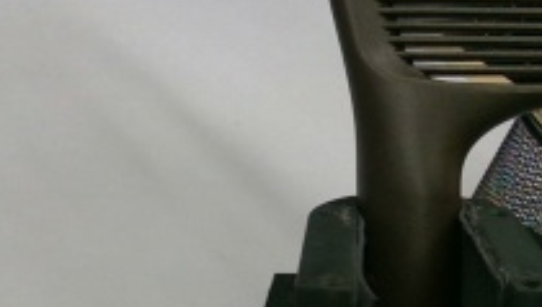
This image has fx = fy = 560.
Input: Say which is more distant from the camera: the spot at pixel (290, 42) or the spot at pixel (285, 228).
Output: The spot at pixel (290, 42).
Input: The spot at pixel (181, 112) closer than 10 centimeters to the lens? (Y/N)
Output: N.
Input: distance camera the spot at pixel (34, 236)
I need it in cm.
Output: 25.5 centimeters.
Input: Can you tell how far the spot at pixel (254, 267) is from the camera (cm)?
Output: 26.2 centimeters.
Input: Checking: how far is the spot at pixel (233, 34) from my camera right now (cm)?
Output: 44.5 centimeters.
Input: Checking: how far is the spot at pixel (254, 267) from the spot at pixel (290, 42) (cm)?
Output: 24.0 centimeters.
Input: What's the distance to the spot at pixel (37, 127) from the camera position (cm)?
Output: 31.3 centimeters.
